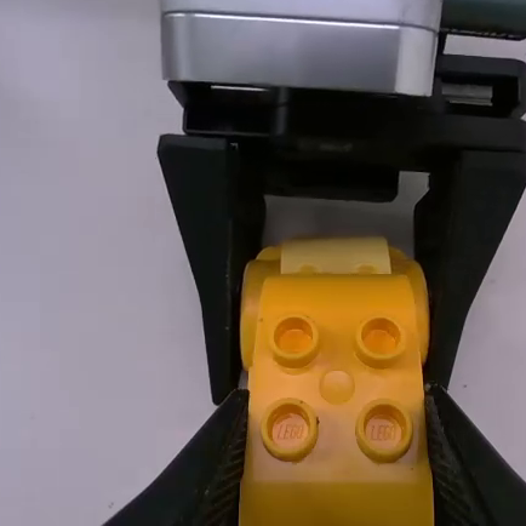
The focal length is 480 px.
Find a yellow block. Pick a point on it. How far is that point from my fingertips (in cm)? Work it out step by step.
Where the fingertips would meet: at (335, 415), depth ≈ 9.5 cm
Yellow block: at (332, 341), depth ≈ 9.3 cm
Forward = object depth − fingertip depth = 9.3 − 9.5 = -0.2 cm
Right of the fingertips ≈ -0.1 cm
Down from the fingertips ≈ -1.5 cm
Straight-line distance = √(forward² + right² + down²) = √((-0.2)² + (-0.1)² + (-1.5)²) = 1.5 cm
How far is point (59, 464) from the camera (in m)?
0.141
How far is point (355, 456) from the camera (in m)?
0.082
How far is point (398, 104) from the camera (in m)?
0.121
